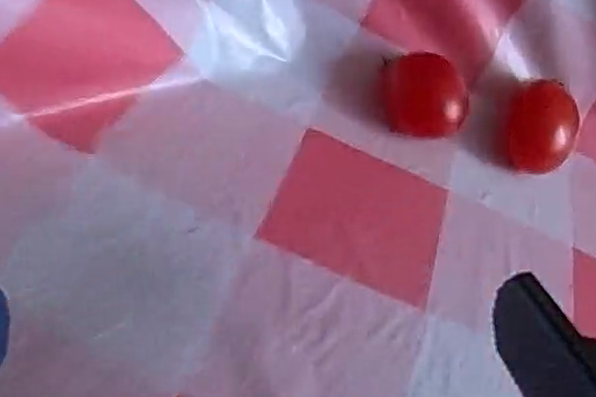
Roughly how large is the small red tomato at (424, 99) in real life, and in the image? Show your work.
Real span: about 3.1 cm
Edge pixels: (424, 52), (424, 136)
Span in pixels = 136 - 52 = 84 px
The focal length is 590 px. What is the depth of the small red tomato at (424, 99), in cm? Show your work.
Distance from the camera = focal length * real span / span in pixels = 590 * 3.1 / 84 = 21.8 cm
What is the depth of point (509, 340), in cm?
10.0
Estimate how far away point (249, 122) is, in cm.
20.4
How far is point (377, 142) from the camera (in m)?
0.213
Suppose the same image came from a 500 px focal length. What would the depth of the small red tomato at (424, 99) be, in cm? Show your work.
Distance from the camera = focal length * real span / span in pixels = 500 * 3.1 / 84 = 18.5 cm
